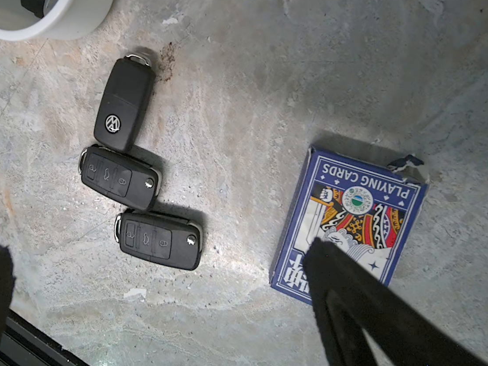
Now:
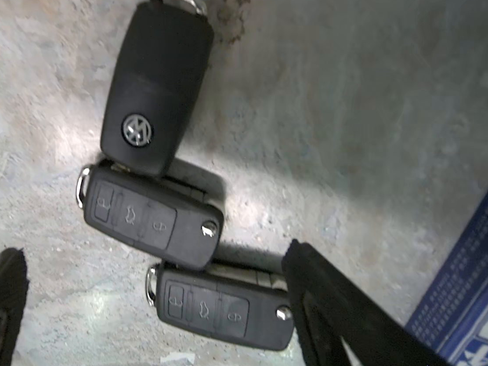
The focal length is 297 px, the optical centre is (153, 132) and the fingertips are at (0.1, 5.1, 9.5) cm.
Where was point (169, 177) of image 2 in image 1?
[132, 156]
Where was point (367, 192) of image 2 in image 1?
[240, 167]
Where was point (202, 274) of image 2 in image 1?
[145, 215]
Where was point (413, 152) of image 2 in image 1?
[261, 142]
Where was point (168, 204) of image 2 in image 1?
[128, 168]
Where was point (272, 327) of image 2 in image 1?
[185, 250]
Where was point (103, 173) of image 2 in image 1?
[93, 150]
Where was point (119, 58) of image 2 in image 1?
[106, 86]
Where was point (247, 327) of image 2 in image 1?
[171, 250]
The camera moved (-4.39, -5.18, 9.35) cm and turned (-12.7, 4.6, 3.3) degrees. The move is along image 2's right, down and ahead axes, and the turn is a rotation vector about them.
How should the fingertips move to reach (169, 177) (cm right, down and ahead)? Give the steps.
Same point in image 1: (132, 156)
Lens distortion: small
Without the rotation = (132, 156) rotated by (12.7, -4.6, -3.3) degrees = (107, 92)
Disparity in y = 92 − 177 = -85 px
Pixels from centre = 92 − 132 = -40 px
Depth = (focal length × move down − pixels from centre × move ahead) ÷ disparity = (297 × (-5.18) − (-40) × 9.35) ÷ (-85) = (-1538.46 − (-374)) ÷ (-85) = -1164.46 ÷ (-85) = 13.7 cm
Right of the camera ≈ 0.7 cm
Down from the camera ≈ 1.9 cm
From the fingertips = (right, down, depth) − fingertips = (0.7, 1.9, 13.7) − (0.1, 5.1, 9.5) = (0.6, -3.2, 4.2) cm
Would closing now pinch that exact spot? no
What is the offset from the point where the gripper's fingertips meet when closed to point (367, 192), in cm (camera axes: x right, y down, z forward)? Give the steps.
Same point in image 1: (240, 167)
Lens distortion: small
Without the rotation = (240, 167) rotated by (12.7, -4.6, -3.3) degrees = (215, 97)
Disparity in x = 215 − 367 = -152 px
Pixels from centre = 215 − 153 = 62 px
Depth = (focal length × move right − pixels from centre × move ahead) ÷ disparity = (297 × (-4.39) − 62 × 9.35) ÷ (-152) = (-1303.83 − 579.7) ÷ (-152) = -1883.53 ÷ (-152) = 12.4 cm
Right of the camera ≈ 8.9 cm
Down from the camera ≈ 2.3 cm
From the fingertips = (right, down, depth) − fingertips = (8.9, 2.3, 12.4) − (0.1, 5.1, 9.5) = (8.8, -2.8, 2.9) cm
Would closing now pinch that exact spot? no
